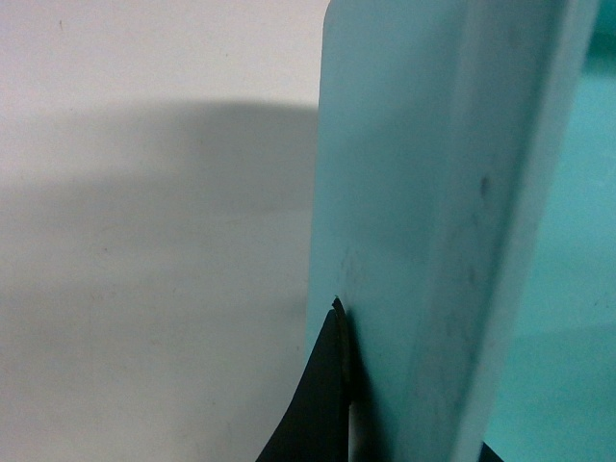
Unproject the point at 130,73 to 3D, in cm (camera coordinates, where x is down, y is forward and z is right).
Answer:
(-9.3, 21.7, -10.4)

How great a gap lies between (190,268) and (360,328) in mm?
169

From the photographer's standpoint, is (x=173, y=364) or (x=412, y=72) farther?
(x=173, y=364)

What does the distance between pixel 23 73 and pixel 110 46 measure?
0.046 meters

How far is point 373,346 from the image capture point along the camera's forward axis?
7.5 cm

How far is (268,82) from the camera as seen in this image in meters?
0.235

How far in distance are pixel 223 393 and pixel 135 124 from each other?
164 millimetres

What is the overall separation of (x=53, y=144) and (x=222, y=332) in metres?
0.140

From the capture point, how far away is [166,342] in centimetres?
22.5

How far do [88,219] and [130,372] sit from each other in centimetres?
9.0

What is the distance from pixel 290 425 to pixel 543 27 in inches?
2.42

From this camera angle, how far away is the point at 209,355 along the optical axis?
22.8cm

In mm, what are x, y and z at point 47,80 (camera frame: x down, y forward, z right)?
(-86, 207, -144)

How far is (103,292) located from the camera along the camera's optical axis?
8.64 inches

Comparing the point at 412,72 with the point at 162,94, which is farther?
the point at 162,94

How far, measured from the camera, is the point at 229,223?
233 mm

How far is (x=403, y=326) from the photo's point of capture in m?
0.065

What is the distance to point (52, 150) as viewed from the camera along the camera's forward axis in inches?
8.32

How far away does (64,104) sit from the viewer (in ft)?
0.692

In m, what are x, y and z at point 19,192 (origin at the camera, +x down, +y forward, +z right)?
(-0.025, 0.208, -0.160)

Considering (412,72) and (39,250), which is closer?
(412,72)
